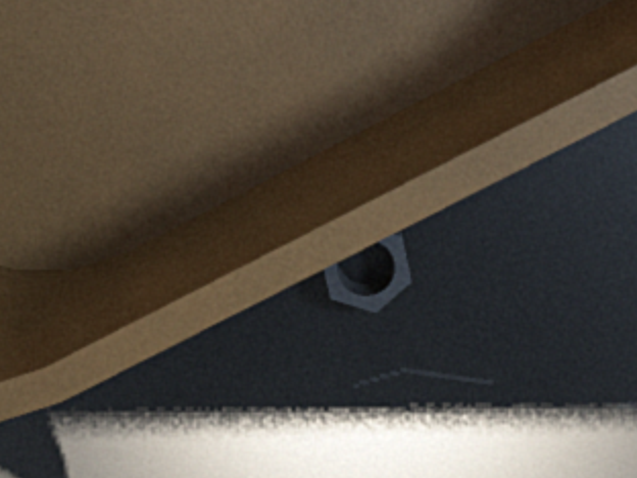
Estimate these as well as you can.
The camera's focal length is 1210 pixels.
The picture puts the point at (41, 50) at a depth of 7.2 in.
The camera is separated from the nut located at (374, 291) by 7.4 in.
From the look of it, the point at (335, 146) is 7.2 in from the camera.
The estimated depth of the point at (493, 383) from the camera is 7.8 in.
